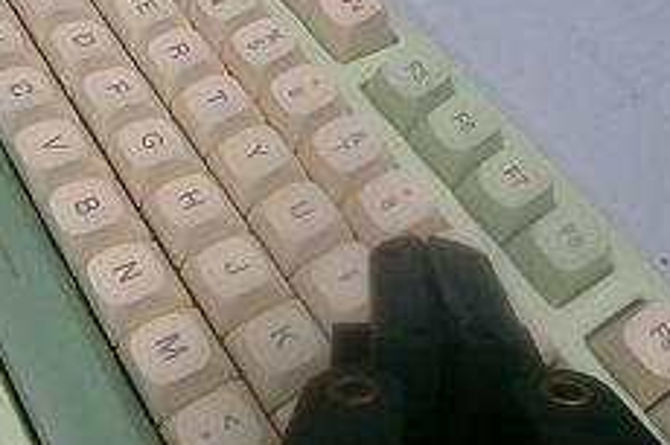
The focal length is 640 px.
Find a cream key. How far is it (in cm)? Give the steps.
Position in the image: (196, 216)
Edges: (154, 232), (222, 198)
Apparent size = sqrt((222 - 154)^2 + (232 - 198)^2) = 76 px
True size ≈ 1.6 cm
Distance = focal length * true size / apparent size = 640 * 1.6 / 76 = 13.5 cm
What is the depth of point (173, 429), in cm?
11.3
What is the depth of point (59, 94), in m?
0.150
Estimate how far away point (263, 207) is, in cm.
13.9
